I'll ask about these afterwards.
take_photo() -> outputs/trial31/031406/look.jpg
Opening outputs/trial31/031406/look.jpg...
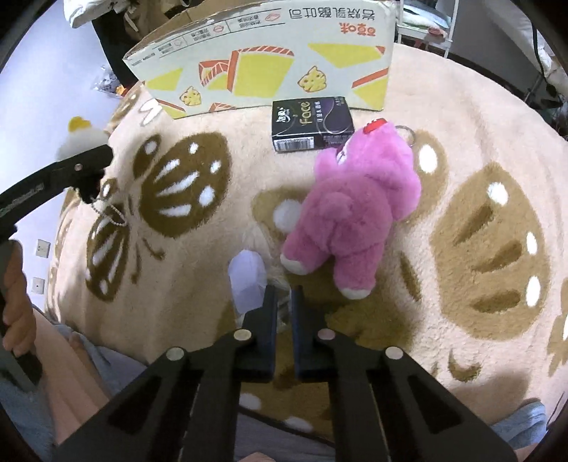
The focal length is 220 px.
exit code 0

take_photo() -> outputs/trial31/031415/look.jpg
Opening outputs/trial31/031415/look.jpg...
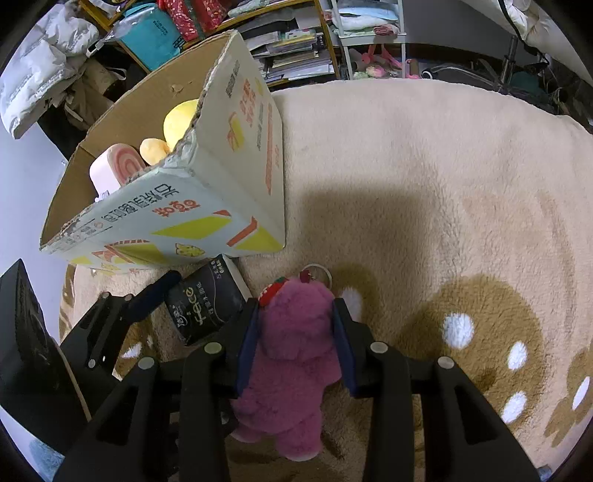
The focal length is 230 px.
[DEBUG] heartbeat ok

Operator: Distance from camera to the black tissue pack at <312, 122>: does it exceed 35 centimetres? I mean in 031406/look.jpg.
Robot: no
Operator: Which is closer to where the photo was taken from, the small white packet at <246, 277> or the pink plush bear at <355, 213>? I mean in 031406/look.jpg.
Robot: the pink plush bear
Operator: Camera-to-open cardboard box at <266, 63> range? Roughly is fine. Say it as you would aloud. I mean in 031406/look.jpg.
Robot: fourteen centimetres
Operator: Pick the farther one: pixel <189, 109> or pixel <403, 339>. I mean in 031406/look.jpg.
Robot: pixel <189, 109>
